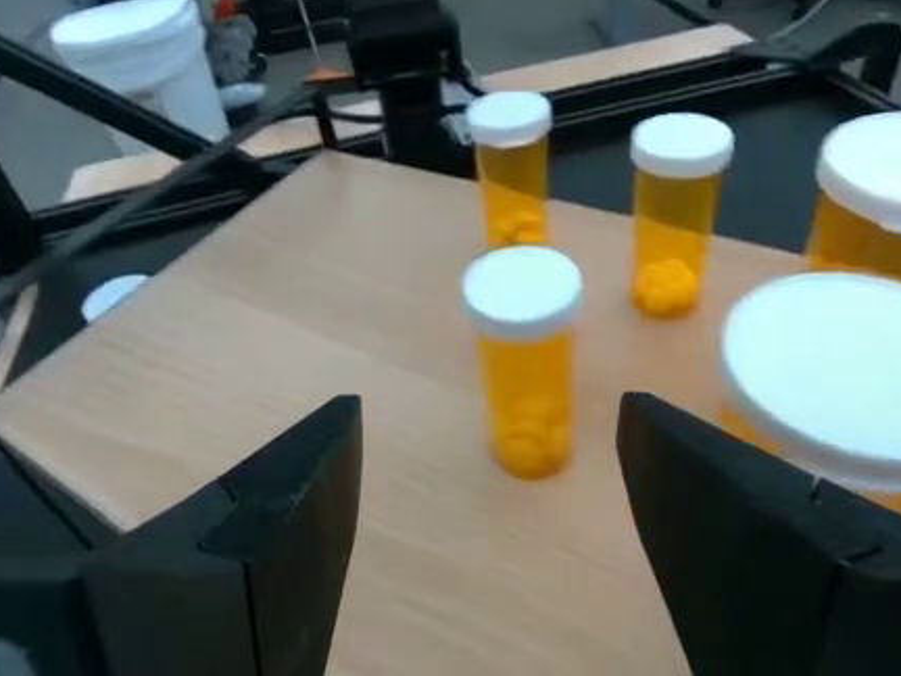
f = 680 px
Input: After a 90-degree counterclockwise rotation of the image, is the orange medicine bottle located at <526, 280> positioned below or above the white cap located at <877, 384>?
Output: below
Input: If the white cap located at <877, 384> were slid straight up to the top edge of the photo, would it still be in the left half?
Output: no
